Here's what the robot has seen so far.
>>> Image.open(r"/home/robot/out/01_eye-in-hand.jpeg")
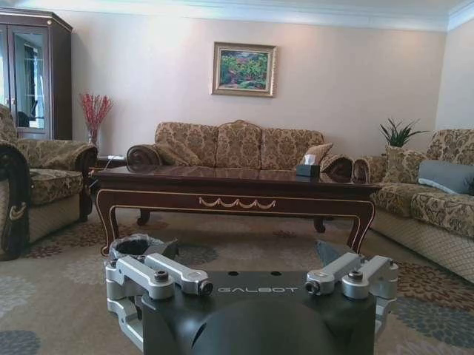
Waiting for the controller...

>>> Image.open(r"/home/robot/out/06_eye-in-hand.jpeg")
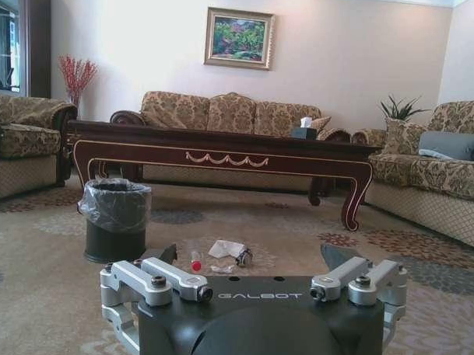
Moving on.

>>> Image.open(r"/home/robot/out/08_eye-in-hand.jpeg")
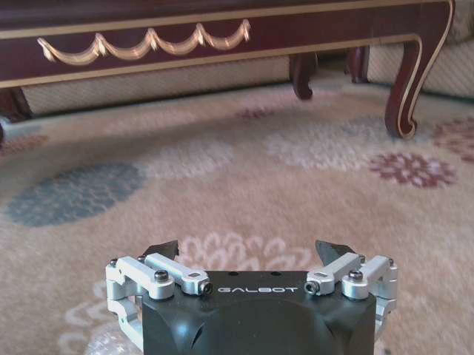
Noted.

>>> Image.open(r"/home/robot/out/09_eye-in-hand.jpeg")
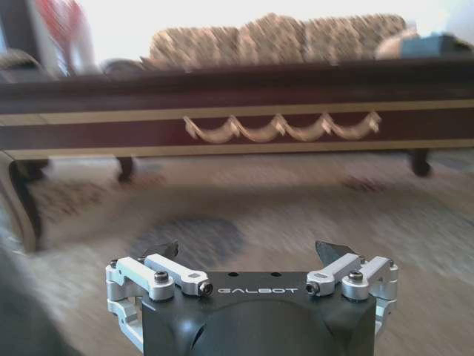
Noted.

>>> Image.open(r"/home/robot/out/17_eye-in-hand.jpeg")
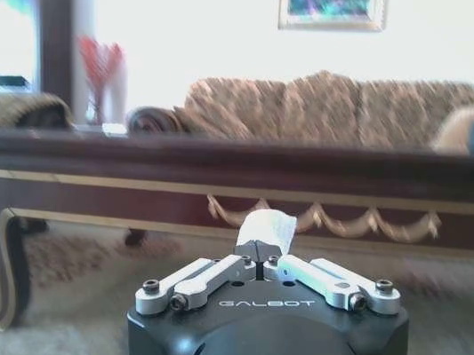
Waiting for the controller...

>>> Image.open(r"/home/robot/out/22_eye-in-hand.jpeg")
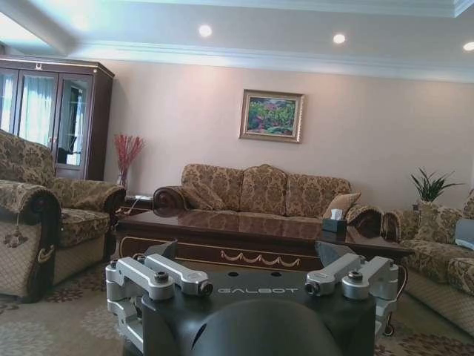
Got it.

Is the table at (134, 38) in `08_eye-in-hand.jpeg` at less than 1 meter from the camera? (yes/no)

Yes

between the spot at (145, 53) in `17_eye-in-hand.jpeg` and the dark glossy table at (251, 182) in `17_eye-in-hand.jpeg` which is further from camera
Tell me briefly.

My answer is the spot at (145, 53) in `17_eye-in-hand.jpeg`.

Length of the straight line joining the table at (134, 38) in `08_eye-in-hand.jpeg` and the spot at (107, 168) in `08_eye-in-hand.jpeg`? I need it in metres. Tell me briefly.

Around 0.46 meters, point to point.

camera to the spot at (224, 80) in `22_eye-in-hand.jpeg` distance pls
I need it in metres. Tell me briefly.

Around 3.78 meters.

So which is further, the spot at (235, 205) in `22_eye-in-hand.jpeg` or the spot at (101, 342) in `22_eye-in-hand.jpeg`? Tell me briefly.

That would be the spot at (235, 205) in `22_eye-in-hand.jpeg`.

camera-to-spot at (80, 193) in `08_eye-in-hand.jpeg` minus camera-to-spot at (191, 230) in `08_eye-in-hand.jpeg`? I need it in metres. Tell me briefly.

Roughly 0.20 meters farther from the camera.

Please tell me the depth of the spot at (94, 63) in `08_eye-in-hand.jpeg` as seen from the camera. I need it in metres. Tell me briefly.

0.63 meters.

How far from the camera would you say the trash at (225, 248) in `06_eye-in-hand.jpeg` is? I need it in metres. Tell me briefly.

Depth: 1.22 meters.

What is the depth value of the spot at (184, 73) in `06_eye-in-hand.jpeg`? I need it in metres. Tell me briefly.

The depth is 3.60 meters.

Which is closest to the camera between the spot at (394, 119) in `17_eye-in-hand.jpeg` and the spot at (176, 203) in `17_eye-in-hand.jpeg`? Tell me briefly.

It looks like the spot at (176, 203) in `17_eye-in-hand.jpeg` is nearer.

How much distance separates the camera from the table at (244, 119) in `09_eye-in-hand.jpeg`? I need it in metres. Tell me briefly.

The depth is 0.69 meters.

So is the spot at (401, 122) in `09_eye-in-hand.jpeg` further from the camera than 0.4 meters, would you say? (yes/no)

Yes

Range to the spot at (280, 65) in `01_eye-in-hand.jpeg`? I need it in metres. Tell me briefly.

It's 3.64 meters away.

